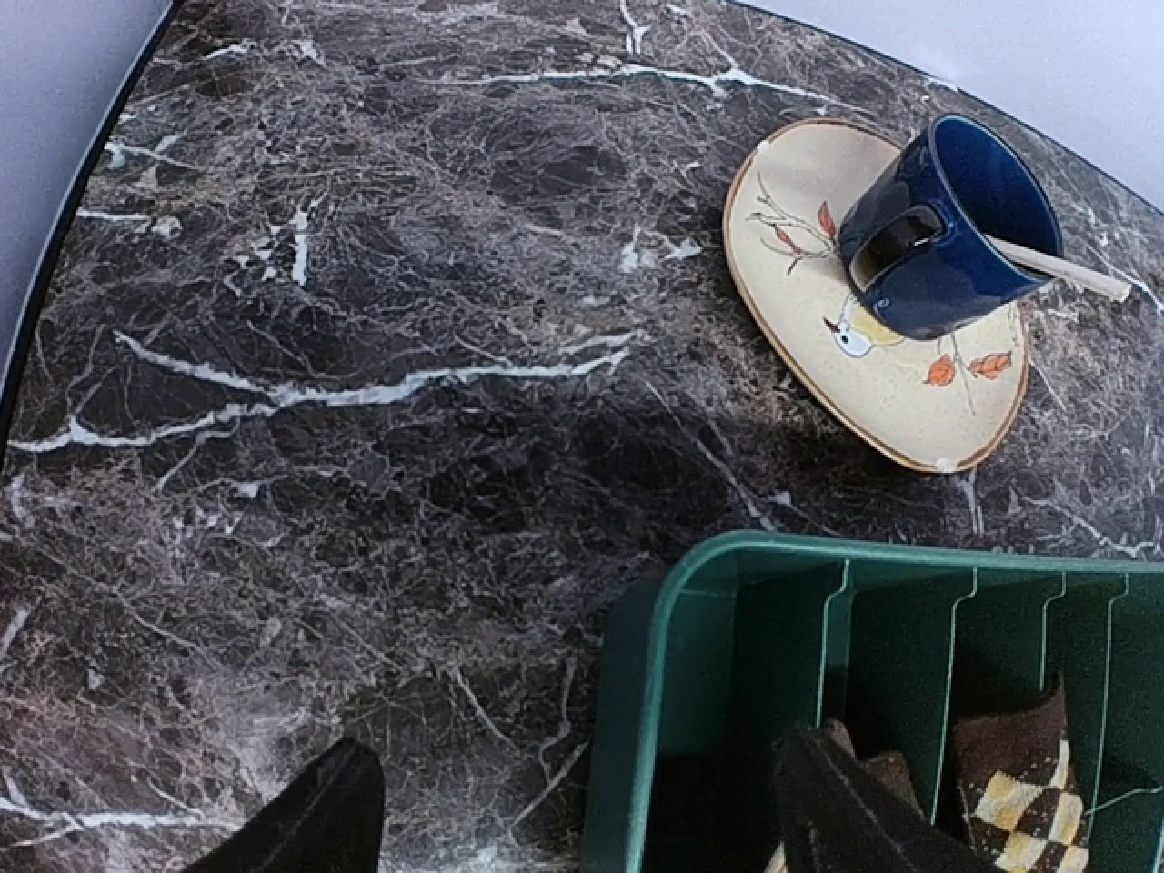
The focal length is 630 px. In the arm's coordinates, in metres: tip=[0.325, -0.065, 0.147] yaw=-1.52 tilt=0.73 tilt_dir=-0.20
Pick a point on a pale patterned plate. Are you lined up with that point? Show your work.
Pale patterned plate: pixel (935, 404)
Going straight down, the gripper lands at: (501, 685)
Error right in the image ≈ 0.214 m
Error up in the image ≈ 0.120 m
Image right, in the arm's axes = (cos(yaw), sin(yaw)) = (cos(-1.52), sin(-1.52)) = (0.051, -0.999)
Image up, in the arm's axes = (-sin(yaw), cos(yaw)) = (0.999, 0.051)
Move = error right × image right + error up × image up = 0.214 × (0.051, -0.999) + 0.120 × (0.999, 0.051) = (0.131, -0.208) m
New position = tip + move = (0.325, -0.065) + (0.131, -0.208) = (0.456, -0.273) m
Length of the move = √(0.131² + (-0.208)²) = 0.246 m
Lined up (within 0.02 m)? 0.246 ≥ 0.02, so no
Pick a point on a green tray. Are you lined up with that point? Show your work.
Green tray: pixel (773, 632)
Going straight down, the gripper lands at: (501, 685)
Error right in the image ≈ 0.092 m
Error up in the image ≈ 0.017 m
Image right, in the arm's axes = (cos(yaw), sin(yaw)) = (cos(-1.52), sin(-1.52)) = (0.051, -0.999)
Image up, in the arm's axes = (-sin(yaw), cos(yaw)) = (0.999, 0.051)
Move = error right × image right + error up × image up = 0.092 × (0.051, -0.999) + 0.017 × (0.999, 0.051) = (0.022, -0.091) m
New position = tip + move = (0.325, -0.065) + (0.022, -0.091) = (0.347, -0.156) m
Length of the move = √(0.022² + (-0.091)²) = 0.094 m
Lined up (within 0.02 m)? 0.094 ≥ 0.02, so no
